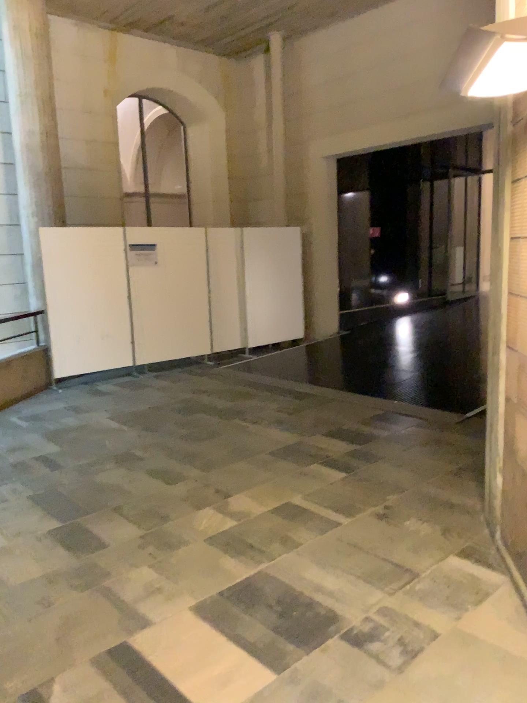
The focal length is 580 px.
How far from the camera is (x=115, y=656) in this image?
90.8 inches

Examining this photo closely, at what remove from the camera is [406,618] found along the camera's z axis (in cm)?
248

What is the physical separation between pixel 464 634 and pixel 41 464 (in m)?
3.25

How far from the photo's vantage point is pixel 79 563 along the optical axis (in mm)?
3018

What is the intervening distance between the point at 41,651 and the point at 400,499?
217 cm

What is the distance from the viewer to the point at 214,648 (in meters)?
2.33

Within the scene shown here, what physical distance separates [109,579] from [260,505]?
3.52ft

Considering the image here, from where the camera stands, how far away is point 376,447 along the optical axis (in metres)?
4.55

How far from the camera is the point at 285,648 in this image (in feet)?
7.58

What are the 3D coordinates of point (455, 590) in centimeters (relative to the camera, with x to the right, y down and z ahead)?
(87, 110, 266)

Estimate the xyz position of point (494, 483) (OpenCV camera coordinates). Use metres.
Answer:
(1.17, 0.68, 2.97)

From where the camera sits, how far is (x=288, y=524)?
335 centimetres

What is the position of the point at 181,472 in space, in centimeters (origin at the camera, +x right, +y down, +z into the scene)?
(-60, 88, 419)

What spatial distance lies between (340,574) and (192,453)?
6.56 feet

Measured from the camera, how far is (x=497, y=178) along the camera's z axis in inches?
116

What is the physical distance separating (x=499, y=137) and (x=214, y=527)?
2607 millimetres

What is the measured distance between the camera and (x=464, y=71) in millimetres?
1843
